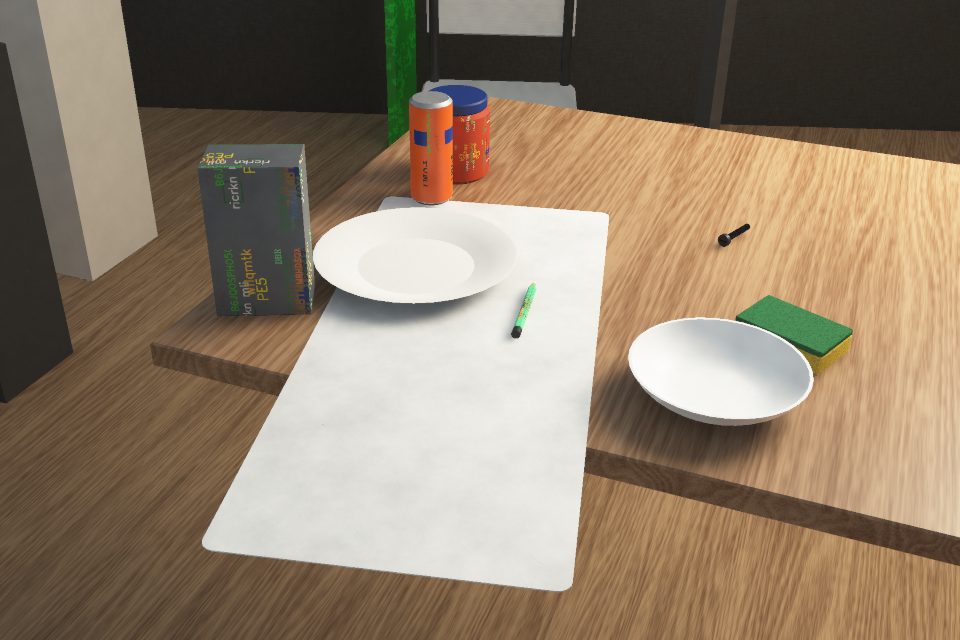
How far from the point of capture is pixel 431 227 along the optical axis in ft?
4.17

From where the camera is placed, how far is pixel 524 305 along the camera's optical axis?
111.9cm

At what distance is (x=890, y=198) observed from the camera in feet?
4.55

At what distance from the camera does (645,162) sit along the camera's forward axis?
4.852 ft

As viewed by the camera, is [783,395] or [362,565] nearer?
[362,565]

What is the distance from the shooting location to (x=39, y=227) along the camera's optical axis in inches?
97.37

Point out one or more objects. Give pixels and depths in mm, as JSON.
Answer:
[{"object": "box", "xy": [258, 228], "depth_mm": 1061}, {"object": "bolt", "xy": [727, 238], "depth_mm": 1254}]

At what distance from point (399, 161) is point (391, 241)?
9.93 inches

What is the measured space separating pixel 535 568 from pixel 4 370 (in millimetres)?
2012

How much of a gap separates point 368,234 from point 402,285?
0.12 metres

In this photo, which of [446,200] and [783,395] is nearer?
[783,395]

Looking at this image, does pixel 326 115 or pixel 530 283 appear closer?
pixel 530 283

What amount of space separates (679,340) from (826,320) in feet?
0.51

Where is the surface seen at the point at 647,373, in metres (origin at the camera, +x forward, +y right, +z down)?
(1.006, 0.158, 0.051)

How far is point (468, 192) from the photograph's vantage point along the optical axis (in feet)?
4.54

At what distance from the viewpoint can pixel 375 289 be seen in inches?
45.17

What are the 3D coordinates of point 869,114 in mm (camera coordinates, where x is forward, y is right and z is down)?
(4071, 1491, -787)

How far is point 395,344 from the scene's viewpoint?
3.502ft
